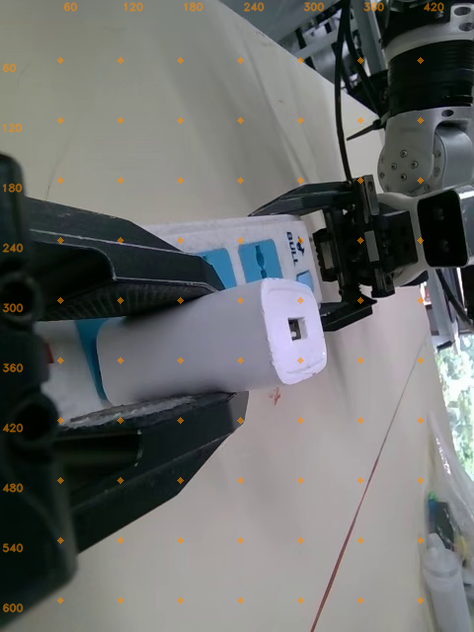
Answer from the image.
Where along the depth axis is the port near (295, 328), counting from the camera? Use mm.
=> 90 millimeters from the camera.
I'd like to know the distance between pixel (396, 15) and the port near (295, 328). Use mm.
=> Roughly 275 millimeters in a straight line.
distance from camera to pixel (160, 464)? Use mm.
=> I'd estimate 64 millimeters.
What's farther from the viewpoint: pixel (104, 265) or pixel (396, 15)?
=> That's pixel (396, 15).
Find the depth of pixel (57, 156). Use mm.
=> I'd estimate 134 millimeters.
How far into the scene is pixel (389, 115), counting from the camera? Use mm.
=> The depth is 276 millimeters.
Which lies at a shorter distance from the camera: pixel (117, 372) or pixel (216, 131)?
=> It's pixel (117, 372).
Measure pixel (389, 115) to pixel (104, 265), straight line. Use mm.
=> Approximately 284 millimeters.
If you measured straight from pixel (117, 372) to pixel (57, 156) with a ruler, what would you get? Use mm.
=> Estimated: 90 millimeters.
